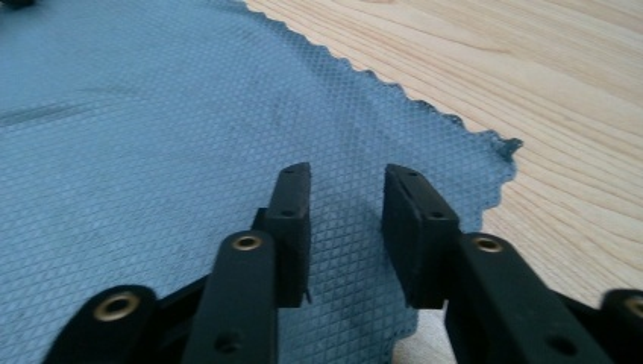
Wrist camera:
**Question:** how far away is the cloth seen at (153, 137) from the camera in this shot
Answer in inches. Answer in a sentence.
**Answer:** The cloth seen at (153, 137) sits 5.1 in from the camera.

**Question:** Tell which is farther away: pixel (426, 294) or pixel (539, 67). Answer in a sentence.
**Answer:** For pixel (426, 294) versus pixel (539, 67), the deeper object is pixel (539, 67).

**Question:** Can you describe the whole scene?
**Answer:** A blue textured cloth is spread over a light surface with a wood-grain pattern. The two dark jaws of a gripper reach in from the bottom of the view, with nothing held between them. A small dark object is partly visible at the top left corner.

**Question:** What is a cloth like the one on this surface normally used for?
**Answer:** Wiping and cleaning surfaces.

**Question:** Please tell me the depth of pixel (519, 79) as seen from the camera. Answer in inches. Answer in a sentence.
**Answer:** From the lens, pixel (519, 79) is about 5.8 in away.

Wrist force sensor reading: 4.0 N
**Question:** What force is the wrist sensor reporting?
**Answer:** The wrist force sensor is reporting 4.0 N.

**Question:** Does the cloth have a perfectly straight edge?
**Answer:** No, the edge of the cloth is wavy and scalloped.

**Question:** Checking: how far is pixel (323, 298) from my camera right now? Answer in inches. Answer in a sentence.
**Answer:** Measured from the camera, pixel (323, 298) is 3.4 in away.

